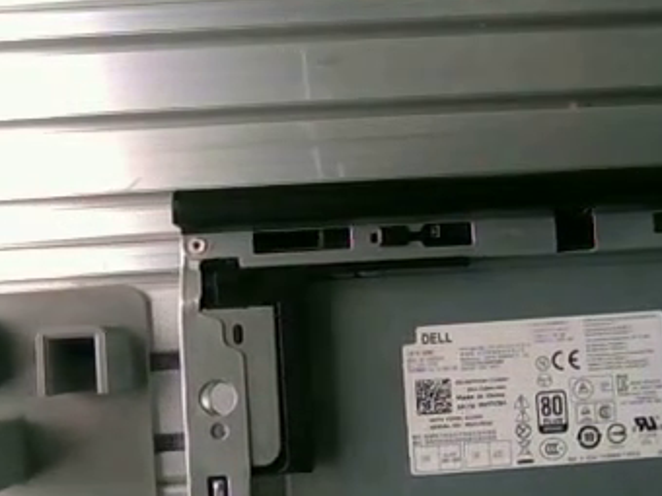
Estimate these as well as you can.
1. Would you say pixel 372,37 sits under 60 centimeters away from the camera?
Yes.
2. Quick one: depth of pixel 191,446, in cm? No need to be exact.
20
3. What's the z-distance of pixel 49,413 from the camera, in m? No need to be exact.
0.36
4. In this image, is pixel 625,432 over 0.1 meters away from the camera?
Yes.
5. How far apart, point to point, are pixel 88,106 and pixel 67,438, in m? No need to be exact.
0.16
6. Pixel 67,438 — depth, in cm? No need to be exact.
36
